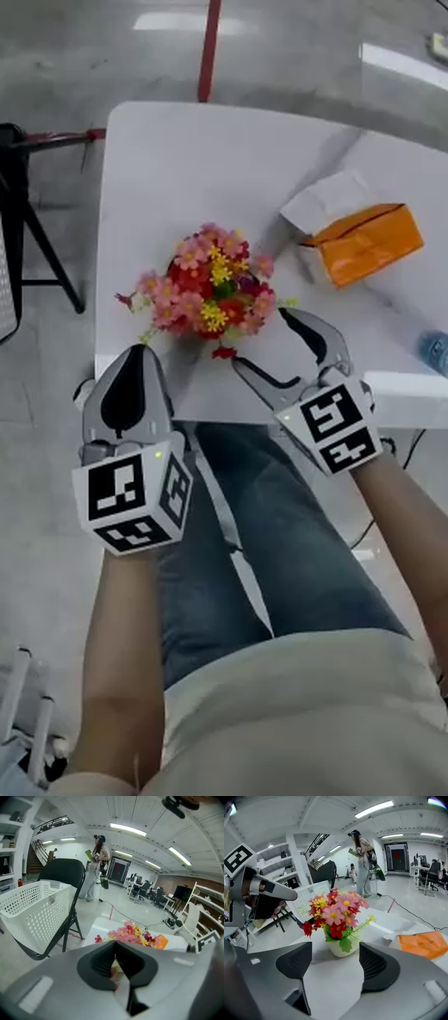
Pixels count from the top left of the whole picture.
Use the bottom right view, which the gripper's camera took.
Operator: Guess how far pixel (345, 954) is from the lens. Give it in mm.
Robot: Somewhere near 171 mm.
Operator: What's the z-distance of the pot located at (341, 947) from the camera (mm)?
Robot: Its depth is about 146 mm.
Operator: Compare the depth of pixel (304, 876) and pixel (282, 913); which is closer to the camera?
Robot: Pixel (282, 913) is closer to the camera.
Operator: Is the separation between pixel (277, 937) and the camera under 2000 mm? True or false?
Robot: true
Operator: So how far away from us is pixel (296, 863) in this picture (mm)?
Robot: 1622 mm, roughly.
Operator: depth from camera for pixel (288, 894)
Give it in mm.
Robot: Maybe 131 mm.
